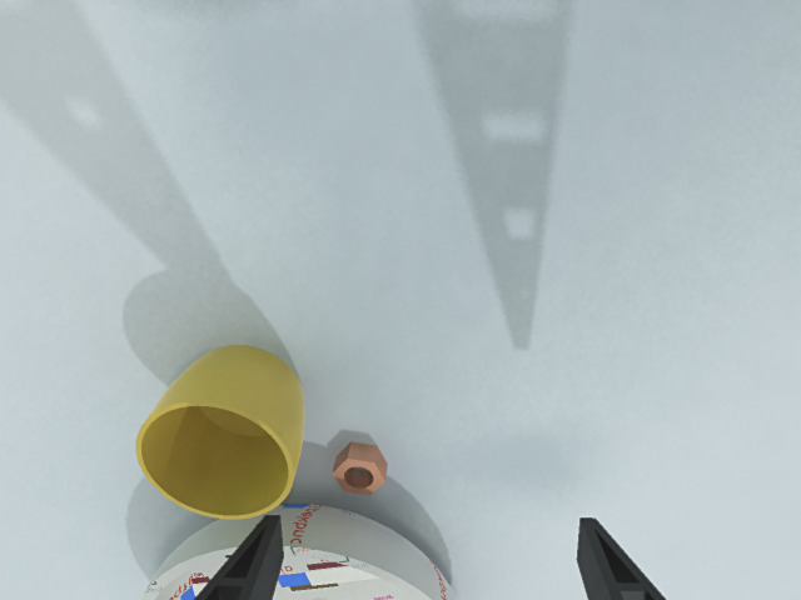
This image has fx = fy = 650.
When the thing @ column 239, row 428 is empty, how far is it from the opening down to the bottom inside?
0.03 metres

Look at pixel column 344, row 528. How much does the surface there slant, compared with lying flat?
74°

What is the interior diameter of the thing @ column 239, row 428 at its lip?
0.04 metres

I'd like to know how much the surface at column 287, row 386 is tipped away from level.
80°

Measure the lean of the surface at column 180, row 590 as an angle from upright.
33°

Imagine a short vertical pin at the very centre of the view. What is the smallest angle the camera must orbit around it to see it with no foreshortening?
59°

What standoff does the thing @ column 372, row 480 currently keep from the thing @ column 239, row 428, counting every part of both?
0.02 metres

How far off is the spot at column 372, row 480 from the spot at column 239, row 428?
0.05 metres

